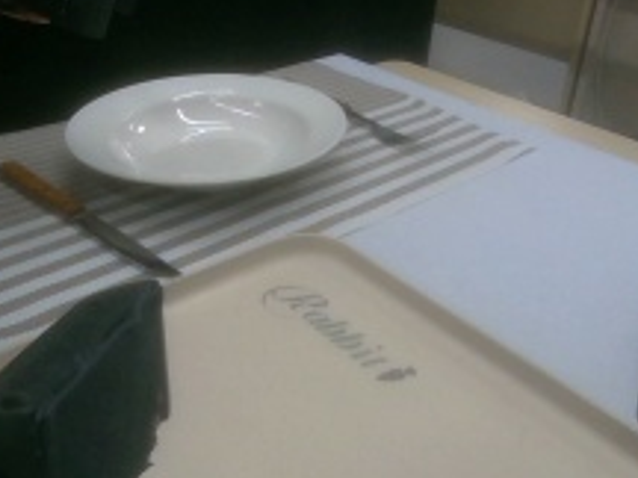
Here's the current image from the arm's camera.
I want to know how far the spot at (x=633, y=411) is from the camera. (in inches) 11.8
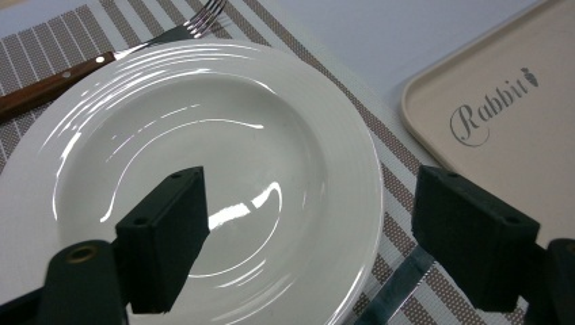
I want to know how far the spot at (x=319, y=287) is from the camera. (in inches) 5.9
